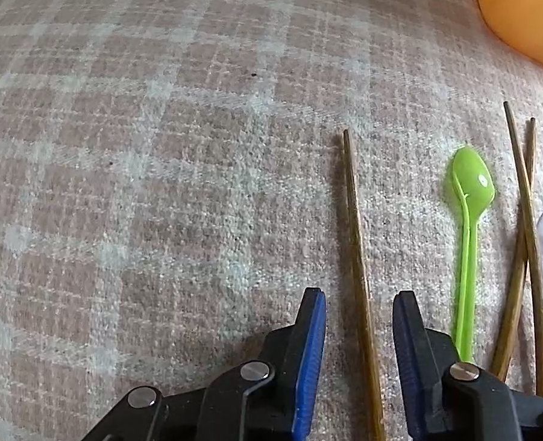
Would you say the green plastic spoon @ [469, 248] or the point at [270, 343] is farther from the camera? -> The green plastic spoon @ [469, 248] is the farther one.
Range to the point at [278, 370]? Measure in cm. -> Roughly 8.5 centimetres from the viewpoint.
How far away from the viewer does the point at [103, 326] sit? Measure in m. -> Approximately 0.126 metres.
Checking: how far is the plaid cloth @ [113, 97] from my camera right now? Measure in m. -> It's 0.160 metres away.
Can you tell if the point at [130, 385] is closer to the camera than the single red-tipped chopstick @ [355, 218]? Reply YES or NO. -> YES
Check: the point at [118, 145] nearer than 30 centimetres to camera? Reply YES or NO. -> YES
